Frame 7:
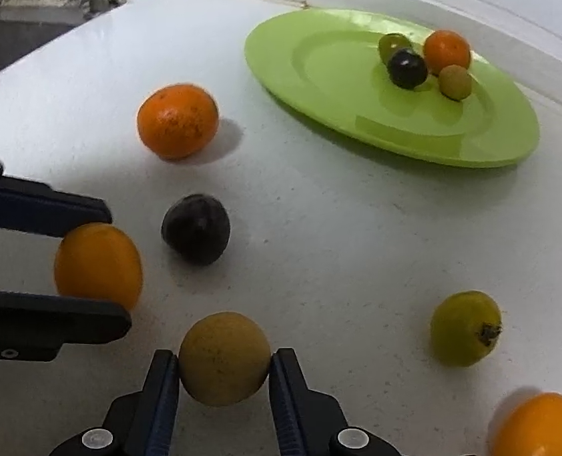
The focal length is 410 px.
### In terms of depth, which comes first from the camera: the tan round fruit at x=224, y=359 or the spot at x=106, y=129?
tan round fruit at x=224, y=359

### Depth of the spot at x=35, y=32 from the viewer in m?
0.362

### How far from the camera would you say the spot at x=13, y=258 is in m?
0.154

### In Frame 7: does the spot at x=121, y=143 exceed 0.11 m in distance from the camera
yep

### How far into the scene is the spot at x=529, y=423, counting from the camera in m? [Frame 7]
0.108

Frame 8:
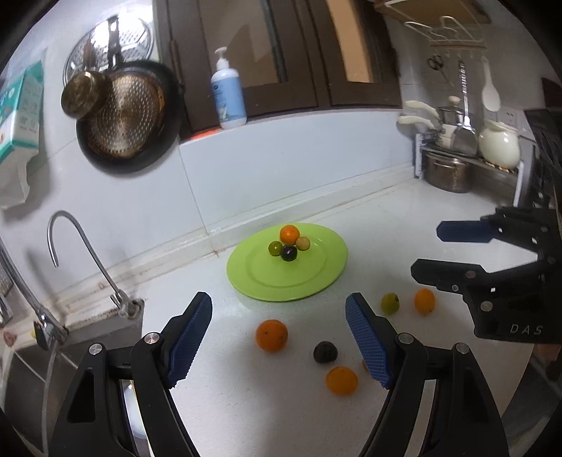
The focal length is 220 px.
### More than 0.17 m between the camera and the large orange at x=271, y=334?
yep

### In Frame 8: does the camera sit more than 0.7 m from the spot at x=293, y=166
nope

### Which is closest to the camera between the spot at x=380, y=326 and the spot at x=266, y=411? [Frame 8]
spot at x=380, y=326

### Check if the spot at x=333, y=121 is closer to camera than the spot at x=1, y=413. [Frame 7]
nope

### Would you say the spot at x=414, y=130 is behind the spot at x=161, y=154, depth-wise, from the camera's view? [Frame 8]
yep

